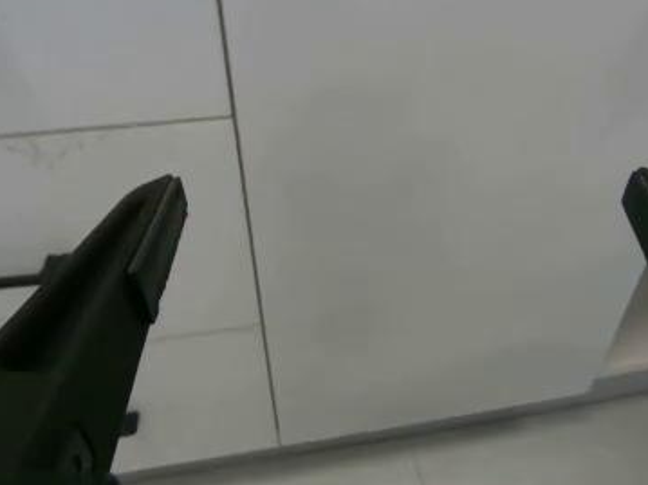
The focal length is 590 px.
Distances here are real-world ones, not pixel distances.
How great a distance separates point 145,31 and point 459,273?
1.095 feet

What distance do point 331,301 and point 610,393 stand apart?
493 mm

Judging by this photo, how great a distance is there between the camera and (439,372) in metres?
0.643

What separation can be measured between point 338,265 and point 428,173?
11.5 cm

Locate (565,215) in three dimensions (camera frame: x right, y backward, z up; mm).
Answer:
(216, -519, 24)

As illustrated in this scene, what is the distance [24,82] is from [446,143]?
0.292m

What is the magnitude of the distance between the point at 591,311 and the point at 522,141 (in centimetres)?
25.0

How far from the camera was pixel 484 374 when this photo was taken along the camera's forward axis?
25.93 inches

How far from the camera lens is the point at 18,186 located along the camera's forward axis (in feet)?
1.434

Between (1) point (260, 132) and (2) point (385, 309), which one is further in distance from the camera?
(2) point (385, 309)

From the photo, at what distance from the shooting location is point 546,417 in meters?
0.822

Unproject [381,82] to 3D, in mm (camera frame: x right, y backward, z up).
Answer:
(40, -414, 112)

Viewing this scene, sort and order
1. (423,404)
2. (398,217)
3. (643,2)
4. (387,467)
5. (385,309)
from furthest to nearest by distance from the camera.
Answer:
(387,467)
(423,404)
(385,309)
(398,217)
(643,2)

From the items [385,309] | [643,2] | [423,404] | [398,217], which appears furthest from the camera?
[423,404]

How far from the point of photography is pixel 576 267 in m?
0.566

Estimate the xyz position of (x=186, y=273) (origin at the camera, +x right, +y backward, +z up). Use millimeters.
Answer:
(-114, -506, -26)

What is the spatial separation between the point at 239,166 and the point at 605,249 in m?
0.357

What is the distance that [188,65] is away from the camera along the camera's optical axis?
1.285ft

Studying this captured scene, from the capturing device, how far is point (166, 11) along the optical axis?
36.8cm

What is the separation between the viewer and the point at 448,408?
0.690 metres

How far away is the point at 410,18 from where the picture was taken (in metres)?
0.387

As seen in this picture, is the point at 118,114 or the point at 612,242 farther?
the point at 612,242

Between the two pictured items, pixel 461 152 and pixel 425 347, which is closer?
pixel 461 152
